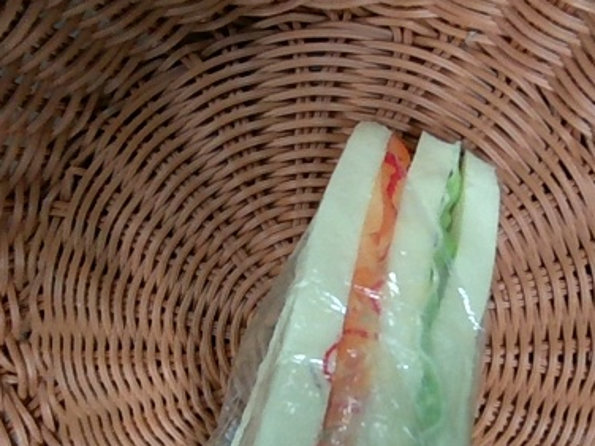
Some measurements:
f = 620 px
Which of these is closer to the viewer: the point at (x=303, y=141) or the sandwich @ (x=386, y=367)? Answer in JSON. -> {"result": "sandwich @ (x=386, y=367)"}
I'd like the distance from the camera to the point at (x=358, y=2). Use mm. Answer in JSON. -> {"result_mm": 189}
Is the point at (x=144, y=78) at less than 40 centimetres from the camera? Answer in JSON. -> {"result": true}
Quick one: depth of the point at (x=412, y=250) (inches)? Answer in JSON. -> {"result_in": 6.4}
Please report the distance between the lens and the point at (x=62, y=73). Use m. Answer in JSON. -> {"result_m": 0.200}
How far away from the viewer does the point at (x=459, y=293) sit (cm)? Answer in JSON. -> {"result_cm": 16.3}
